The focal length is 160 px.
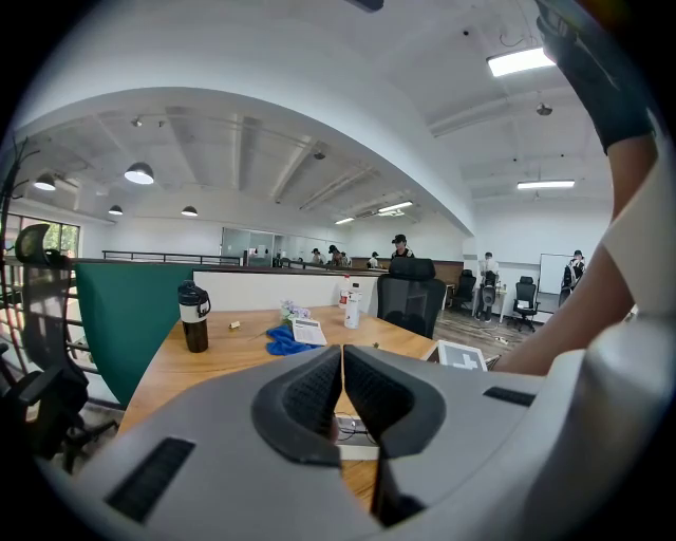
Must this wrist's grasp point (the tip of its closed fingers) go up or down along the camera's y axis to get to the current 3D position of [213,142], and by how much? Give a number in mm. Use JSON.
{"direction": "up", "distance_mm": 2814}

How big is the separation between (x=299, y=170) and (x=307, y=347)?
4426 mm

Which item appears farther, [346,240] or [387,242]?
[346,240]

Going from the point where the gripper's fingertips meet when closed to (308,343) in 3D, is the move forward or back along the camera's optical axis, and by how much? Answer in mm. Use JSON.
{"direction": "forward", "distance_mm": 407}

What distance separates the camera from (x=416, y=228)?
4.672m

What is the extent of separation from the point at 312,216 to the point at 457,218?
454.8cm

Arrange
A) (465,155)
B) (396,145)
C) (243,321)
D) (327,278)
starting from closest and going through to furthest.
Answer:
(243,321), (327,278), (396,145), (465,155)

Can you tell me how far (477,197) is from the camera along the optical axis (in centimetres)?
302.7

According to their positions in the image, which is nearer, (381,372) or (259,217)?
(381,372)

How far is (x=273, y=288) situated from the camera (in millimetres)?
860

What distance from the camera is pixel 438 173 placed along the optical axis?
203.0 cm

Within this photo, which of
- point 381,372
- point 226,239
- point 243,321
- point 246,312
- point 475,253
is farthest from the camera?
point 226,239

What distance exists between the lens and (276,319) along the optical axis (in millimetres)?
735

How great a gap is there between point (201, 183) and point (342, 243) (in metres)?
5.344

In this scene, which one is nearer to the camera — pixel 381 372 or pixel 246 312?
pixel 381 372

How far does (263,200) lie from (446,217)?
540.8 centimetres

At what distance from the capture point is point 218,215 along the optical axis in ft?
14.278

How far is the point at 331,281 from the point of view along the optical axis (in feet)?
3.513

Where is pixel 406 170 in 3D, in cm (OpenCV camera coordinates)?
(76.2, -109.5, 152.1)

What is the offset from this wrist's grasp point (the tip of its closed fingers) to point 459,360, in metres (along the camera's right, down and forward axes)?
(0.134, 0.052, 0.032)

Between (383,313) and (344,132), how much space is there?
4.932 ft

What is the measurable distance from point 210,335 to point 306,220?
5.564 meters

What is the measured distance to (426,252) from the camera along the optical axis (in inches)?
175.35

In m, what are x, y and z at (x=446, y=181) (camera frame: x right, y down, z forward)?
(1.847, -1.498, 2.191)

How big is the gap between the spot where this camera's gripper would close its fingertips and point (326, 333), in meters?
0.599

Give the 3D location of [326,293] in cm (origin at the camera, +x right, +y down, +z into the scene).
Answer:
(-6.9, 16.0, 106.1)

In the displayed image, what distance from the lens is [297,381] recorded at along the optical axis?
0.065m
